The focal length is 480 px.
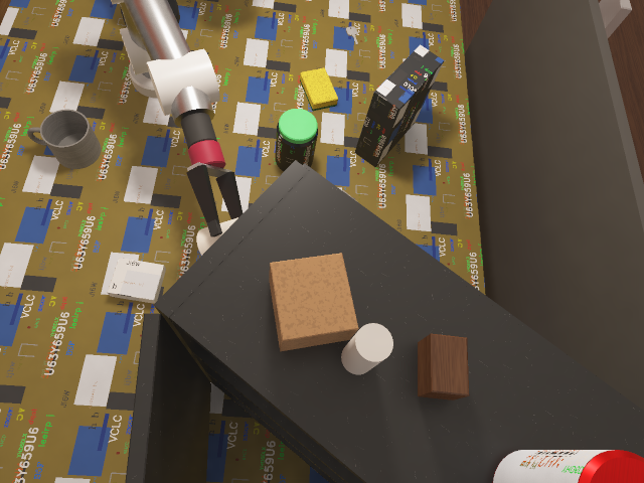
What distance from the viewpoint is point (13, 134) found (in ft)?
3.329

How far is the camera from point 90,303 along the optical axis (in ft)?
2.941

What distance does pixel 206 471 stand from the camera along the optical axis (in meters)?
0.806

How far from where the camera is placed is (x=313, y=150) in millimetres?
1002

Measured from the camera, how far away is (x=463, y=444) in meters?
0.404

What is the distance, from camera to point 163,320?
0.430m

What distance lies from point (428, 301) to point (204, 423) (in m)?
0.484

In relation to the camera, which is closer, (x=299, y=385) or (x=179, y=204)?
(x=299, y=385)

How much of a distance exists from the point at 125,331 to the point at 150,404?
1.789 feet

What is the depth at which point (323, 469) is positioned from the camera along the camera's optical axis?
0.672 metres

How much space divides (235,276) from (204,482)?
505 mm

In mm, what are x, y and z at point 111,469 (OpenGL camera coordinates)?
(-347, -375, -795)

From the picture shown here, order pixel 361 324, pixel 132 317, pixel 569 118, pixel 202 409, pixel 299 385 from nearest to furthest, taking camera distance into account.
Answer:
pixel 299 385 → pixel 361 324 → pixel 202 409 → pixel 132 317 → pixel 569 118

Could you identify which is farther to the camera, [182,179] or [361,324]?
[182,179]

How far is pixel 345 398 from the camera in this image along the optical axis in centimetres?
40.7

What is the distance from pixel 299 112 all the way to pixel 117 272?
0.465 meters

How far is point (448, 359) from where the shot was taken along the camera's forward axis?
39.2 centimetres

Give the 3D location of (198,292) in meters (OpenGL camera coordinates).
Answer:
(-0.109, -0.045, -0.428)

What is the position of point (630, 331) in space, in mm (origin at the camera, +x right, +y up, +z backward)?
(474, -138, -742)

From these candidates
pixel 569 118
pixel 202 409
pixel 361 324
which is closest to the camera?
pixel 361 324

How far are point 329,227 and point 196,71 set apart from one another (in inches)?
19.26

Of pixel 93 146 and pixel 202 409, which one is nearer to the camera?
pixel 202 409

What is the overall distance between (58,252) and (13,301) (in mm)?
116
